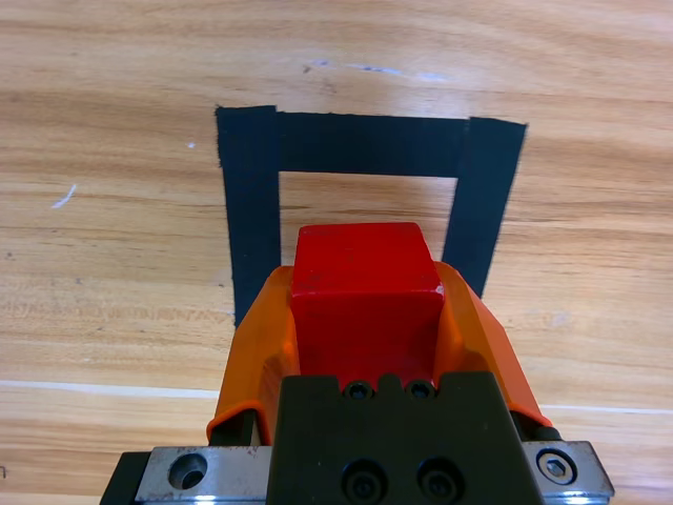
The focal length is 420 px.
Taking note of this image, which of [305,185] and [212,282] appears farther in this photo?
[212,282]

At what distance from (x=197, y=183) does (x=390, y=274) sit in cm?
7.8

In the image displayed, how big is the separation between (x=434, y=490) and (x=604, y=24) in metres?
0.136

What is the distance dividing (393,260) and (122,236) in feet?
0.346

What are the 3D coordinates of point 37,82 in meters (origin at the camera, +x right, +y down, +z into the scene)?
(-0.096, -0.056, 0.132)

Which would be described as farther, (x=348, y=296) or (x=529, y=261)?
(x=529, y=261)

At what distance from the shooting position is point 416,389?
8.2 cm

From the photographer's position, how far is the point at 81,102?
0.135 m

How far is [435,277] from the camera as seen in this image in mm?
115

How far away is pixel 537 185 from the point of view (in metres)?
0.146

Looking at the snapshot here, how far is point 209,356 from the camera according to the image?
0.613ft

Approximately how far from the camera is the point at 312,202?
5.92 inches

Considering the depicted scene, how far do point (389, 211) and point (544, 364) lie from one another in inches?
4.16

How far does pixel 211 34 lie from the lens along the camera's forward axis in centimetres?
12.5

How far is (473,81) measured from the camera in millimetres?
130

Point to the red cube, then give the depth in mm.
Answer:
(366, 291), 110 mm

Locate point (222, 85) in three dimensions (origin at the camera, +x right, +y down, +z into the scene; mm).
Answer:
(-36, -54, 132)

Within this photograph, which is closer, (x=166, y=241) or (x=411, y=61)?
(x=411, y=61)
